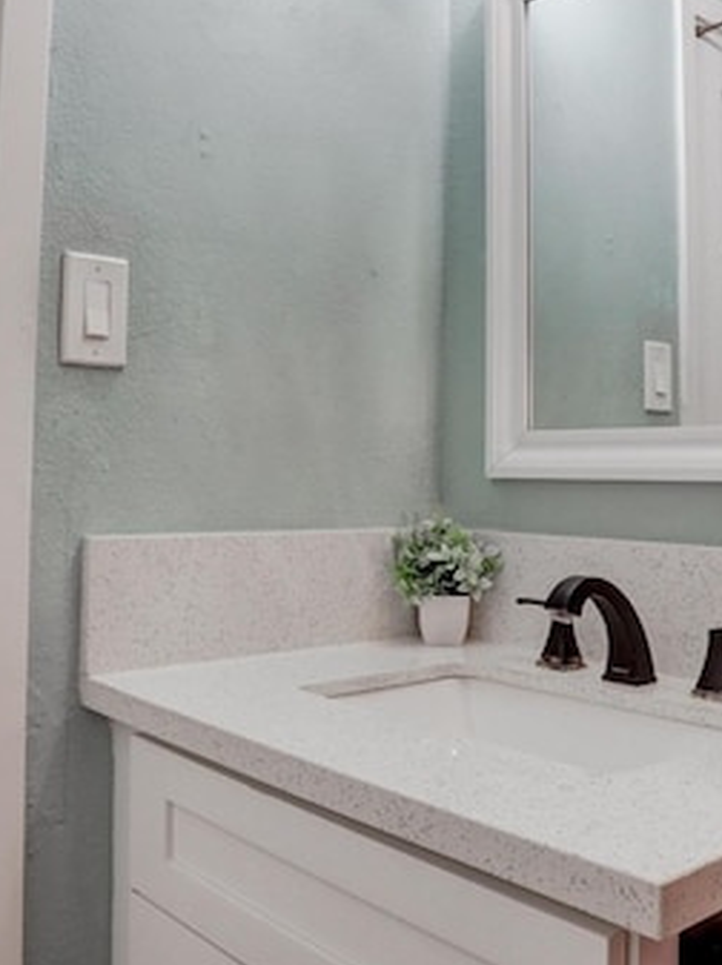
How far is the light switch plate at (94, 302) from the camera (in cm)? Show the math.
Opposite edges: (95, 253), (91, 367)
Real size ≈ 12.8 cm
Apparent size = √((95 − 91)² + (367 − 253)²) = 114 px
Focal length ≈ 960 px
Distance = focal length × real size / apparent size = 960 × 12.8 / 114 = 107.8 cm
